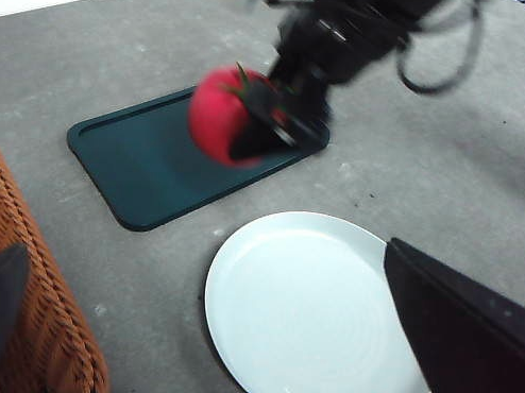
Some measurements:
Operator: How far forward must the end effector still travel before its fingertips draw level with the tomato seen at 216,115? (Unit: millimeters)
Robot: Something like 271 millimetres.
Operator: For the TCP to reach the plate seen at 287,340, what translation is needed in the TCP frame? (Unit: millimeters)
Robot: Should be 60 millimetres right, 208 millimetres down and 193 millimetres forward.
Operator: What left-right shift would put the TCP in line with the tomato seen at 216,115? (Unit: millimeters)
Robot: Around 5 millimetres right.
Operator: From the wrist camera, does the dark tray seen at 142,166 show up left or right of the gripper?
Robot: For the dark tray seen at 142,166, it's left.
Operator: How far must you still advance to be level with the dark tray seen at 142,166? (Unit: millimeters)
Robot: About 355 millimetres along the axis.
